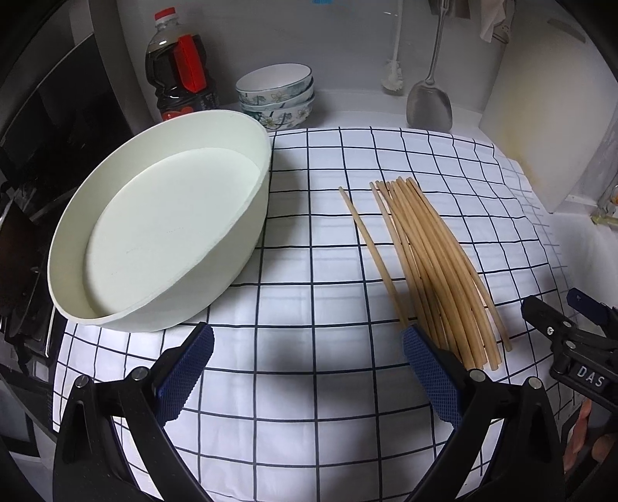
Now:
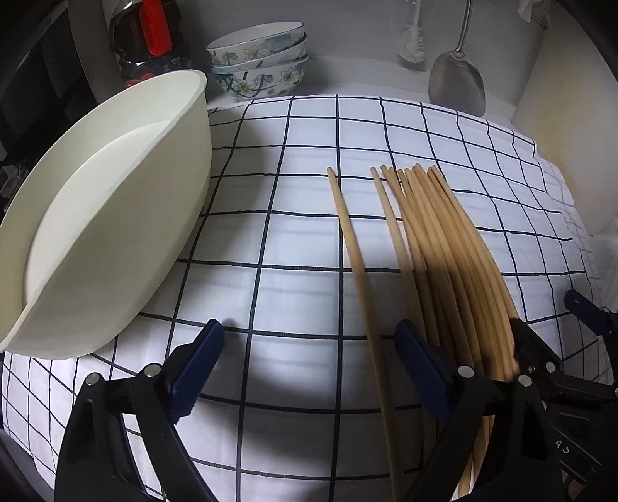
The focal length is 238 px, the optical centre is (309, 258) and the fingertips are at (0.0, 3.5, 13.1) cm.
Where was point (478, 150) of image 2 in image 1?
[445, 160]
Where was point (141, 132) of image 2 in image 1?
[192, 156]
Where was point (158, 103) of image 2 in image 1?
[208, 133]
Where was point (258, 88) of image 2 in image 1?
[281, 123]
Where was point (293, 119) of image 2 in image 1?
[311, 149]
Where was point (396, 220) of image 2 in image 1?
[388, 215]
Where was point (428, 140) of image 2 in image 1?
[406, 157]
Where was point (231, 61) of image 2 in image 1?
[260, 102]
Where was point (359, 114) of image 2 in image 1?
[356, 142]
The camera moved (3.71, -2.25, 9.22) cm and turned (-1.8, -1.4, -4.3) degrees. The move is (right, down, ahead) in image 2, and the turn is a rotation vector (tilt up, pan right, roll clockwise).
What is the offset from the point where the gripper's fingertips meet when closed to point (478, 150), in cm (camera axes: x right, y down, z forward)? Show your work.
In image 1: (445, 160)
Lens distortion: too large to triangulate
Depth by eye ≈ 19.3 cm
Right of the camera ≈ 18.7 cm
Down from the camera ≈ -11.9 cm
From the fingertips = (right, down, depth) - fingertips = (18.7, -11.9, 19.3) - (0.0, 3.5, 13.1) = (18.7, -15.4, 6.2) cm
Would the fingertips close on that exact spot? no
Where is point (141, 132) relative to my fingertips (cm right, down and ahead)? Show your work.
In image 1: (192, 156)
Lens distortion: too large to triangulate
Depth by eye ≈ 19.2 cm
Right of the camera ≈ -19.1 cm
Down from the camera ≈ -14.4 cm
From the fingertips = (right, down, depth) - fingertips = (-19.1, -14.4, 19.2) - (0.0, 3.5, 13.1) = (-19.1, -17.9, 6.1) cm
Would the fingertips close on that exact spot? no
